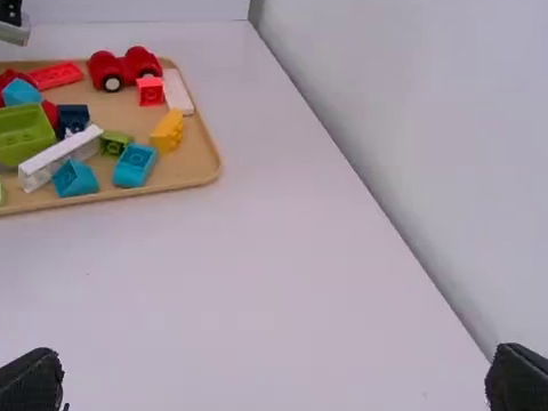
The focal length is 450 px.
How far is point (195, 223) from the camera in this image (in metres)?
0.492

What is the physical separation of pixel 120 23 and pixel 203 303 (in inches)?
21.47

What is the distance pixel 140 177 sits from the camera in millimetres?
492

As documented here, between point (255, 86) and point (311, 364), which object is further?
point (255, 86)

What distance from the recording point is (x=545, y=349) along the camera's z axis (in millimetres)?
414

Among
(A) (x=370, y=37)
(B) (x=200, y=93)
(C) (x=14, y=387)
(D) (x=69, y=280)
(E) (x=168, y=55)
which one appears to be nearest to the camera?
(C) (x=14, y=387)

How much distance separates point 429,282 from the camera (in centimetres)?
50.1

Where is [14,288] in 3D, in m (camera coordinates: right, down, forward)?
(-0.235, 0.075, 0.402)

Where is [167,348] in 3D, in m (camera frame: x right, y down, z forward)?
(-0.094, 0.125, 0.391)

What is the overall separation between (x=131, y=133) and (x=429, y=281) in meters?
0.401

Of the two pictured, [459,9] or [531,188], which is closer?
[531,188]

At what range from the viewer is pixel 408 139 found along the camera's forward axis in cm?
54.0

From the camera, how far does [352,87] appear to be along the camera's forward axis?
2.046 ft

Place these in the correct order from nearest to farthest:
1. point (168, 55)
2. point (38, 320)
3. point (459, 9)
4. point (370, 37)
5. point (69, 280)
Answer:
point (38, 320) < point (69, 280) < point (459, 9) < point (370, 37) < point (168, 55)

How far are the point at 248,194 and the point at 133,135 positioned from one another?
0.167 metres

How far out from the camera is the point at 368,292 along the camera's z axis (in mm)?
474

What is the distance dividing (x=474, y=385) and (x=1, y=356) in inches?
16.59

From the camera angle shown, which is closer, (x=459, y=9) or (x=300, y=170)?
(x=459, y=9)

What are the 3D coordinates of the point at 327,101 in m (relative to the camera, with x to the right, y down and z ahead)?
(0.081, -0.160, 0.688)

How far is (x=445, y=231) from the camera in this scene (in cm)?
50.6

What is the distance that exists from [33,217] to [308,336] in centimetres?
30.2

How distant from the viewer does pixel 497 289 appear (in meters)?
0.454

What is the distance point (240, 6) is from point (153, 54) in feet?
0.688
